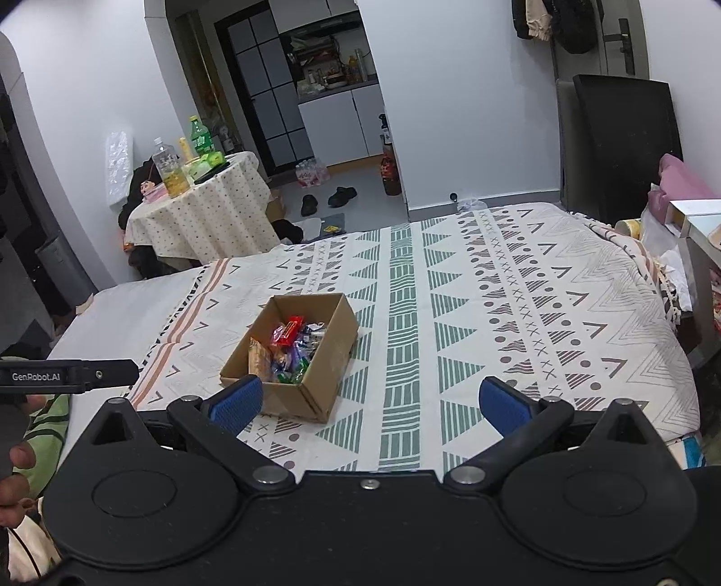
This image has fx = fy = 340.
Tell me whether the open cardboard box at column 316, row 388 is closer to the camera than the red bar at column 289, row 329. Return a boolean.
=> True
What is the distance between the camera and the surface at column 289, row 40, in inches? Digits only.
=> 98.3
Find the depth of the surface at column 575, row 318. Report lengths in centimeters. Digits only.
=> 50.0
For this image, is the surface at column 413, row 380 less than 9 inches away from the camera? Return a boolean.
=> False
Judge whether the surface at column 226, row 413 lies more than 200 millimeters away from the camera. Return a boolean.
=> False
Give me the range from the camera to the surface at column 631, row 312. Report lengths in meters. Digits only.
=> 0.446
